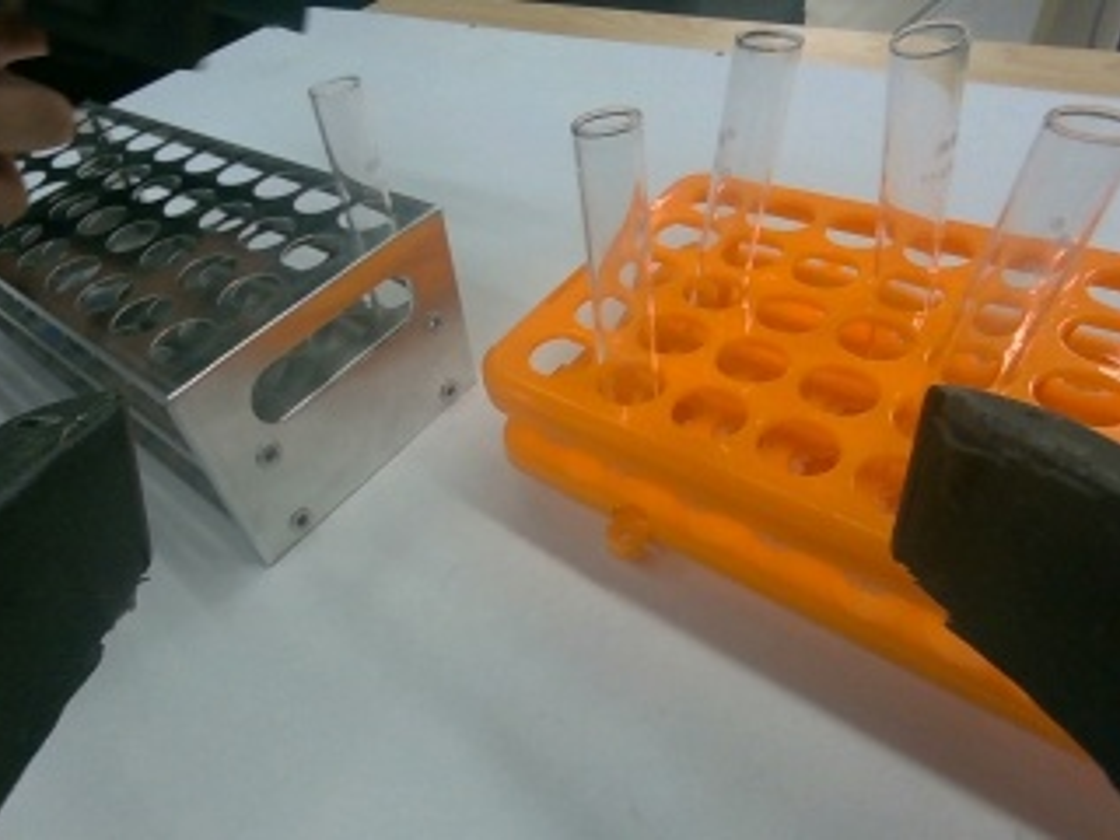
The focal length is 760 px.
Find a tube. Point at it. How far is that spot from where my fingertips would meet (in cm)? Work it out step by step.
Where the fingertips would meet: at (524, 464), depth ≈ 11.2 cm
Tube: at (1090, 138), depth ≈ 12.7 cm
Ahead = object depth − fingertip depth = 12.7 − 11.2 = 1.5 cm
Right of the fingertips ≈ 9.6 cm
Down from the fingertips ≈ -5.4 cm
Total distance = √(ahead² + right² + down²) = √(1.5² + 9.6² + (-5.4)²) = 11.1 cm
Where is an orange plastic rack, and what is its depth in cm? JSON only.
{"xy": [740, 470], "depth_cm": 17.3}
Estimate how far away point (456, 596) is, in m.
0.22
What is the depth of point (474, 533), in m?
0.24
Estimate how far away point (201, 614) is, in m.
0.23
